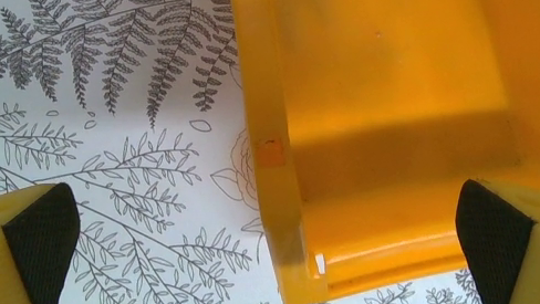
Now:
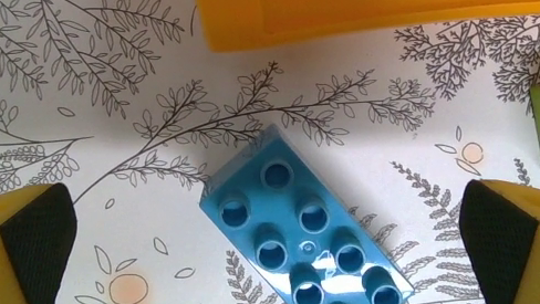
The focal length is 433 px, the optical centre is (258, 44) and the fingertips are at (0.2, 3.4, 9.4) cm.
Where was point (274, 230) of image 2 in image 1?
out of view
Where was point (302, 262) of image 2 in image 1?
out of view
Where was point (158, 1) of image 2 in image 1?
[229, 236]
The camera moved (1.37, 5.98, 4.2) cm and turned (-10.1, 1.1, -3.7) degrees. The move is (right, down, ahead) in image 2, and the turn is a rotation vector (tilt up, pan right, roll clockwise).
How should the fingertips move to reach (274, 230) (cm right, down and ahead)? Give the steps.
Match in image 1: out of view, so can't triangulate
Depth ~ 12.5 cm
Right of the camera = (x - centre x) * depth / focal length = (274 - 258) * 12.5 / 433 = 0.5 cm
Down from the camera = (y - centre y) * depth / focal length = (230 - 44) * 12.5 / 433 = 5.4 cm
Offset = (right, down, depth) - fingertips = (0.5, 5.4, 12.5) - (0.2, 3.4, 9.4) = (0.3, 2.0, 3.1) cm
Between the fingers? no
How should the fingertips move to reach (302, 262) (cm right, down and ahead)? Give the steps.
Match in image 1: out of view, so can't triangulate
Depth ~ 12.6 cm
Right of the camera = (x - centre x) * depth / focal length = (302 - 258) * 12.6 / 433 = 1.3 cm
Down from the camera = (y - centre y) * depth / focal length = (262 - 44) * 12.6 / 433 = 6.3 cm
Offset = (right, down, depth) - fingertips = (1.3, 6.3, 12.6) - (0.2, 3.4, 9.4) = (1.1, 2.9, 3.2) cm
Between the fingers? no
